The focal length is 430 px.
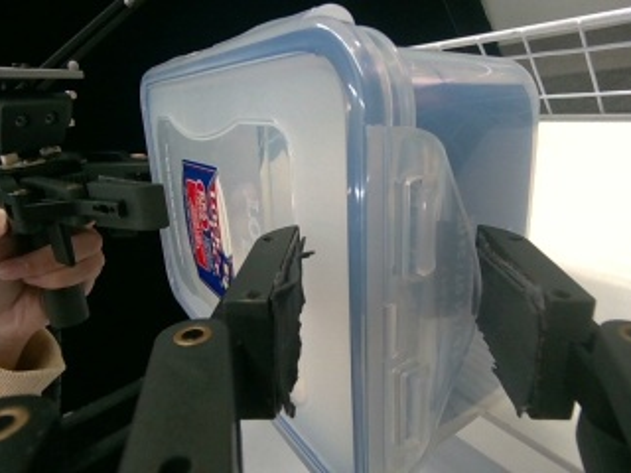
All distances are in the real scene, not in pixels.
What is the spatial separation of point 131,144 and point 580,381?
4.158ft

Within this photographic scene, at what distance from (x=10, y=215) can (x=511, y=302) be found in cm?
25.8

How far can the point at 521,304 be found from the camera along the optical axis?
74 mm

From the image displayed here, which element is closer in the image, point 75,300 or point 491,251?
point 491,251

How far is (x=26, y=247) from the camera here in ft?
0.898

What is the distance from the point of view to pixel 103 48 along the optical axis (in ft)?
3.576

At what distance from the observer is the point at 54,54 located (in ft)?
3.474

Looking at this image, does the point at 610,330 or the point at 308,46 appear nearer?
the point at 610,330

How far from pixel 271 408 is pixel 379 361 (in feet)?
0.091

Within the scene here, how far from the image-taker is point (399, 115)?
81 mm

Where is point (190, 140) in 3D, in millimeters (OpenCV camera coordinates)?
(-59, -46, 211)

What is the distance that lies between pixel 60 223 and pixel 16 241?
49mm

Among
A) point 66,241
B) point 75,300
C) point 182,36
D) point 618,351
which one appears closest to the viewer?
point 618,351

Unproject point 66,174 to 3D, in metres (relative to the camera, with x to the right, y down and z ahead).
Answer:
(-0.154, -0.039, 0.280)

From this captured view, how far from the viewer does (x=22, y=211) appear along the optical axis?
23.0 centimetres

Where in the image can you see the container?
(261, 127)

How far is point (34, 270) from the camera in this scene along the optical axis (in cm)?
27.0

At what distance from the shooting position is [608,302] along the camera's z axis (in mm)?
316
